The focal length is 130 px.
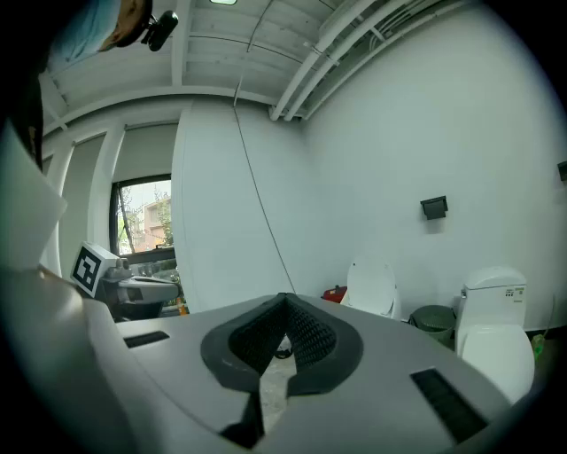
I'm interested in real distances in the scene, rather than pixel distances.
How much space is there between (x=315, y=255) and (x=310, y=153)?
1.353 m

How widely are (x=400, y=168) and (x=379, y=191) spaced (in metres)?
0.262

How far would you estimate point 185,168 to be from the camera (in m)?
0.958

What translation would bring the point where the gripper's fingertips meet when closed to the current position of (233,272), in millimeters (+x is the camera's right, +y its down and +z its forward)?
(-425, 323, 931)

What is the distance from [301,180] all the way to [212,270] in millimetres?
1331

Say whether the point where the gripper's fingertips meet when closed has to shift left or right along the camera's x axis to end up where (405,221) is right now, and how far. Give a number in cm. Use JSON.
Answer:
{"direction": "right", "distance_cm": 96.2}

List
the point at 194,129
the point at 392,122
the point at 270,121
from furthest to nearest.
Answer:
the point at 270,121
the point at 194,129
the point at 392,122

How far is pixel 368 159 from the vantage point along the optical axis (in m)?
1.048

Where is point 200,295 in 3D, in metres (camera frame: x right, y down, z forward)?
(-0.665, 0.536, 0.880)

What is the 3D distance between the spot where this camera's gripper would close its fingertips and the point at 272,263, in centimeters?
115.2

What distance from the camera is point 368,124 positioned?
0.963m

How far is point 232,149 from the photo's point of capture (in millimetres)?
1189

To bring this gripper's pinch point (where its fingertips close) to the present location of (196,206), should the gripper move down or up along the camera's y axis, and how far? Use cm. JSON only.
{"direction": "up", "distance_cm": 22.7}

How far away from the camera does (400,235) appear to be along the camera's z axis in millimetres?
905

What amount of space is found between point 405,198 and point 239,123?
5.927ft

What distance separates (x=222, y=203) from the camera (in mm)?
1083

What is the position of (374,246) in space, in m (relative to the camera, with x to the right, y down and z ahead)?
(0.833, 0.176, 1.119)

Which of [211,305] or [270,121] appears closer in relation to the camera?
[211,305]

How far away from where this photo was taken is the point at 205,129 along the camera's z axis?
1.070 meters

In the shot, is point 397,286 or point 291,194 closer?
point 397,286

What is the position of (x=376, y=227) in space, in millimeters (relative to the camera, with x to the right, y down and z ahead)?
(826, 1, 1090)

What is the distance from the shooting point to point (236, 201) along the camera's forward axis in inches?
45.02

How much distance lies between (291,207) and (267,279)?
2.498ft

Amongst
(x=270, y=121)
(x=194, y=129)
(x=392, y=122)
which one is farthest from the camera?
(x=270, y=121)

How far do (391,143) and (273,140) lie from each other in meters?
1.244

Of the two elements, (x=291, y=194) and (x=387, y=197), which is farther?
(x=291, y=194)

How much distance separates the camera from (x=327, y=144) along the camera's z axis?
4.687 ft
